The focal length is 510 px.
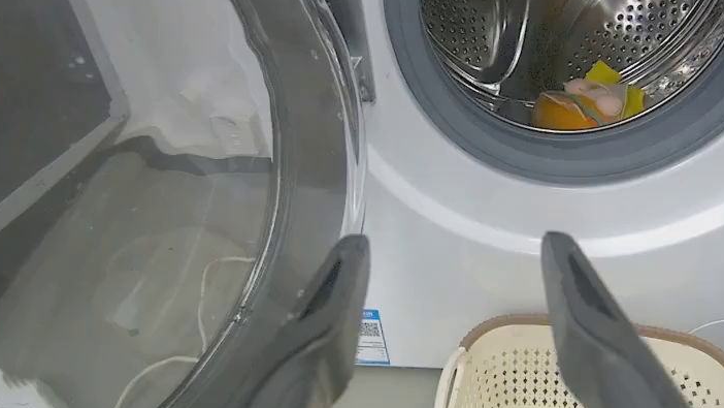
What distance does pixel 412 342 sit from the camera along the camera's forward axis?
64.7 centimetres

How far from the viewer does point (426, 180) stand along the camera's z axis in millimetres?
516

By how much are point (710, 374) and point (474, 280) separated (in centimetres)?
27.1

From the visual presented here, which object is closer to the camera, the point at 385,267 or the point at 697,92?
the point at 697,92

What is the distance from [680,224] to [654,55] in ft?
1.039

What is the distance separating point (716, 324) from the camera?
0.506m

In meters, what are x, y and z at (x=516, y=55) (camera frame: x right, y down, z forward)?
(0.247, -0.240, 0.791)

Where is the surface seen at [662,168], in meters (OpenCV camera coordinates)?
(0.287, -0.034, 0.442)

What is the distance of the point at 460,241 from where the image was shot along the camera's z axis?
53.1cm

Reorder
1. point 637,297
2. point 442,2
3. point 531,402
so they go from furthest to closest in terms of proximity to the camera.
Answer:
1. point 442,2
2. point 531,402
3. point 637,297

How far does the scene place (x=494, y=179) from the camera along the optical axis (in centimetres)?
49.6

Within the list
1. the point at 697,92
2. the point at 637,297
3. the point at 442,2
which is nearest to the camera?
the point at 697,92

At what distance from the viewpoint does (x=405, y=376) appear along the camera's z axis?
70.4 centimetres

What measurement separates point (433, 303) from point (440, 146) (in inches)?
7.96

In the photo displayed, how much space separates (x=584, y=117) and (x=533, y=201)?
7.56 inches

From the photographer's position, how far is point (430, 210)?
0.525 metres

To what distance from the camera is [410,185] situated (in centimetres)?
52.4

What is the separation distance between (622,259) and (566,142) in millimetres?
138

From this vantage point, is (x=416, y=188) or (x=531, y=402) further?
(x=531, y=402)

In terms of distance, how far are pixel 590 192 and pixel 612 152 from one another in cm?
4.6

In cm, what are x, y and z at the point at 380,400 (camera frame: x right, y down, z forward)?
(2.4, 26.4, 68.1)

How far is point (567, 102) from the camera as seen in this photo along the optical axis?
0.645m

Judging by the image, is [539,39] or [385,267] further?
[539,39]
